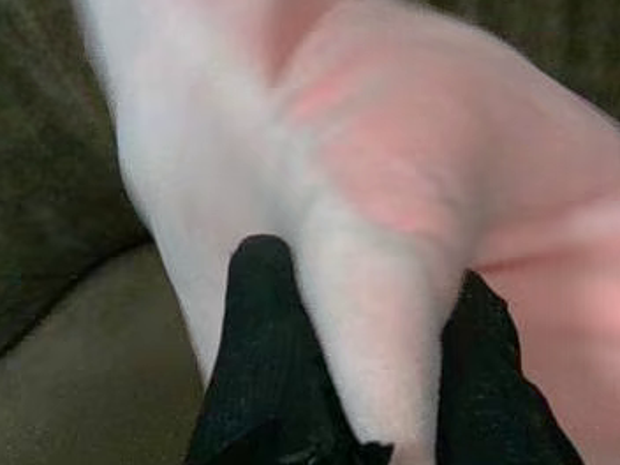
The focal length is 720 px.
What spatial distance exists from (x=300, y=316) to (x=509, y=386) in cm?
2.0

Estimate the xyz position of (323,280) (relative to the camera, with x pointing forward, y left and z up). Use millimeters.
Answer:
(66, -1, -4)

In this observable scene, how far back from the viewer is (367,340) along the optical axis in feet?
0.20

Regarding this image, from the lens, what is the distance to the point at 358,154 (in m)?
0.07

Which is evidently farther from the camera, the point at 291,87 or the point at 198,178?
the point at 198,178

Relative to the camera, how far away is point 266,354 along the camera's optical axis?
2.50 inches

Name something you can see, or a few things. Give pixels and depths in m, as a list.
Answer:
- pillow [442, 178]: 0.074 m

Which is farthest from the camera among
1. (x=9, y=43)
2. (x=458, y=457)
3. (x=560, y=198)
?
(x=9, y=43)

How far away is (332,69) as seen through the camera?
0.10 metres

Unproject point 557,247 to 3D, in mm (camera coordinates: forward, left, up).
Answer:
(119, -41, -2)

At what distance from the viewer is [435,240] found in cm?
6.7

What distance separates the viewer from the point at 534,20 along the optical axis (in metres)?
0.35

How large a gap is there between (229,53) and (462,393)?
0.255ft

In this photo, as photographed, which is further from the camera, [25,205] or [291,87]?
[25,205]

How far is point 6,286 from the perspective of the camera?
0.57 m

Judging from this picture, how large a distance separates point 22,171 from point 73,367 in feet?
0.56

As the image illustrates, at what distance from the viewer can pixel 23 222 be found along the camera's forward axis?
538 millimetres

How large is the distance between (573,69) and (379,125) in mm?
306
